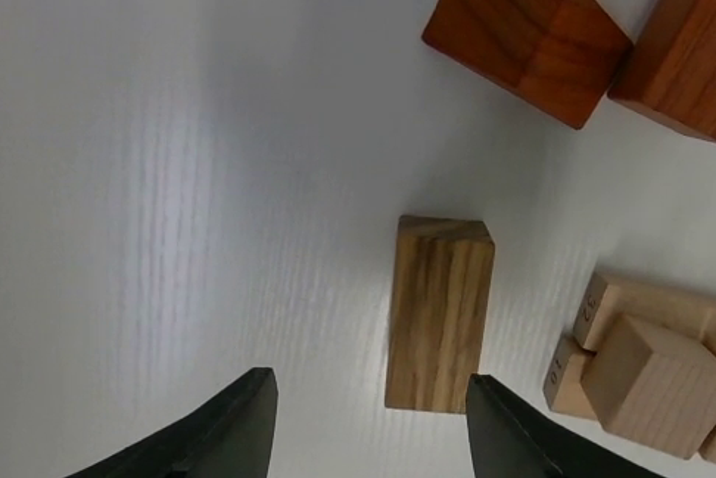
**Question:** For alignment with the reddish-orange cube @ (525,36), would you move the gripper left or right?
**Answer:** right

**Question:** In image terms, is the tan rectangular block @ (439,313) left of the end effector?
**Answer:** no

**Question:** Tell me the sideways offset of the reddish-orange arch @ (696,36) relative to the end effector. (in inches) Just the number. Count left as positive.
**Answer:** -3.4

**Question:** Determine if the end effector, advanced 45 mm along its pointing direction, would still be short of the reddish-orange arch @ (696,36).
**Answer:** yes

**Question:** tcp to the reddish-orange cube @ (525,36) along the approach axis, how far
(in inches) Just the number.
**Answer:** 2.9

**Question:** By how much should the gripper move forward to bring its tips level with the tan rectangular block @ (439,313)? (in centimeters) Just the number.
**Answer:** 3.5

